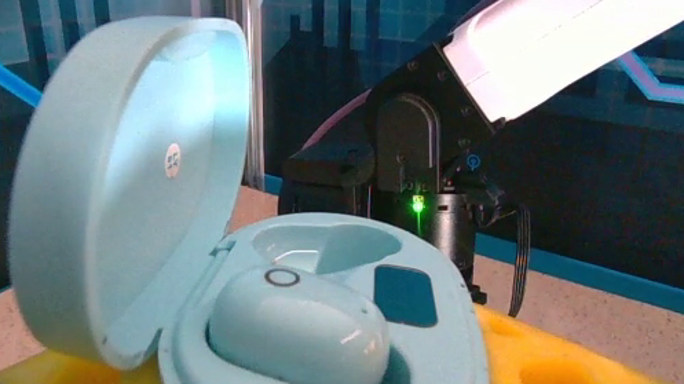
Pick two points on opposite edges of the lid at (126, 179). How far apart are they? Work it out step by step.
Physical size ~ 3.7 cm
Edge pixels: (77, 356), (172, 17)
Size in pixels = sqrt((172 - 77)**2 + (356 - 17)**2) = 352 px
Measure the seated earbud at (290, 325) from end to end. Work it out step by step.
Physical size ~ 1.9 cm
Edge pixels: (221, 292), (385, 370)
Size in pixels = sqrt((385 - 221)**2 + (370 - 292)**2) = 182 px
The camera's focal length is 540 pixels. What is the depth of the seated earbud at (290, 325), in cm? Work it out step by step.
Depth = focal length * physical size / size in pixels = 540 * 1.9 / 182 = 5.6 cm
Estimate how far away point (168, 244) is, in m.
0.081
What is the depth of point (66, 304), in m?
0.049
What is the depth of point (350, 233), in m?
0.096
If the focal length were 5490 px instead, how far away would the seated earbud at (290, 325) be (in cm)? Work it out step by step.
Depth = focal length * physical size / size in pixels = 5490 * 1.9 / 182 = 57.3 cm
